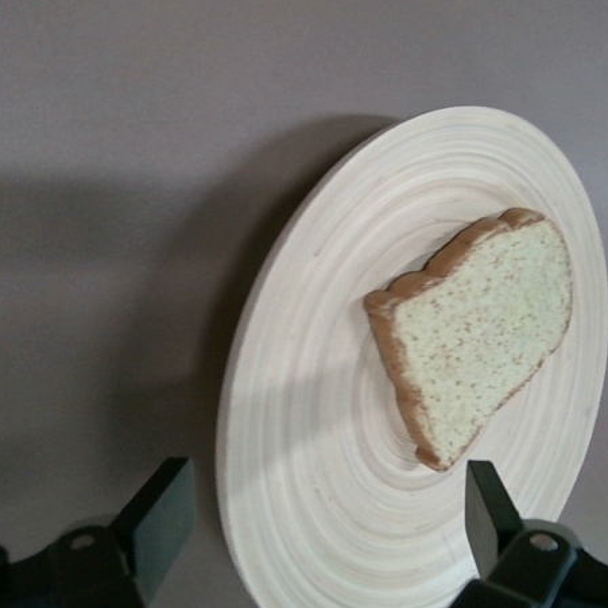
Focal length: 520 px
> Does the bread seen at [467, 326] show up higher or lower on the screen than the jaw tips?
Higher.
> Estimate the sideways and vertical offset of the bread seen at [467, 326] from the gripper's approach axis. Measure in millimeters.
69 mm to the right; 35 mm up.
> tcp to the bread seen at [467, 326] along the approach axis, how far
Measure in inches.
5.2 in.
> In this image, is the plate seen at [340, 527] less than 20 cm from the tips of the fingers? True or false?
True.
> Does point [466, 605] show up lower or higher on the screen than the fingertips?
Lower.
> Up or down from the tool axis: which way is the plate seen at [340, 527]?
Down.
